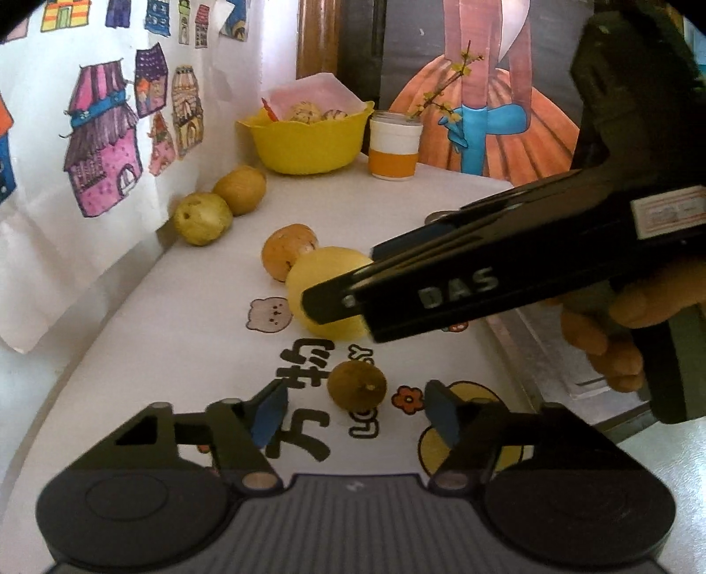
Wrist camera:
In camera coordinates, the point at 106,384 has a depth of 15.6 cm.
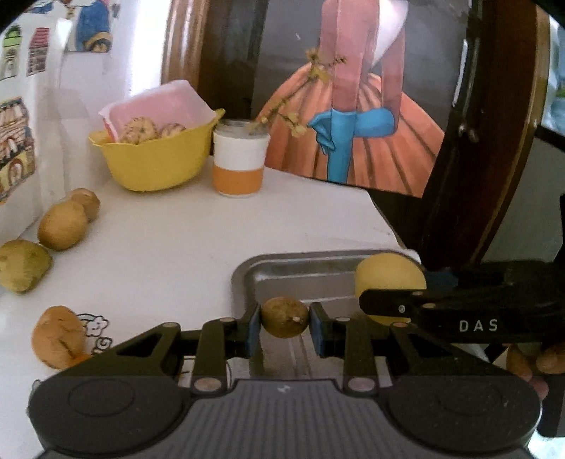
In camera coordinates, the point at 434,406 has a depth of 4.5 cm.
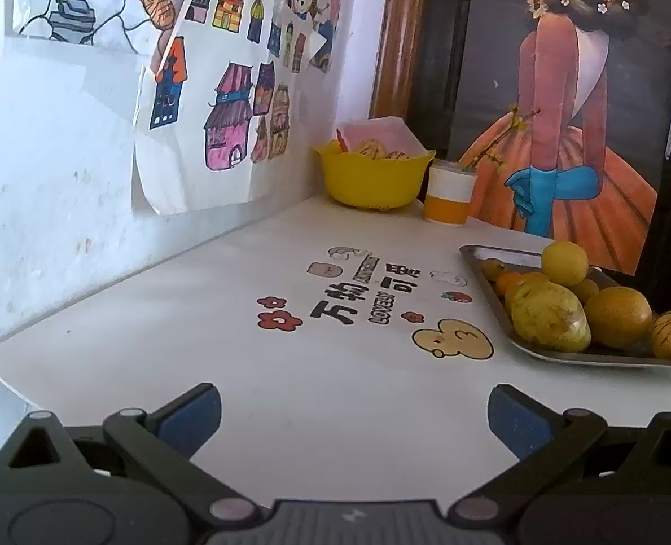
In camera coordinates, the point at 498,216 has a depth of 100.2 cm.
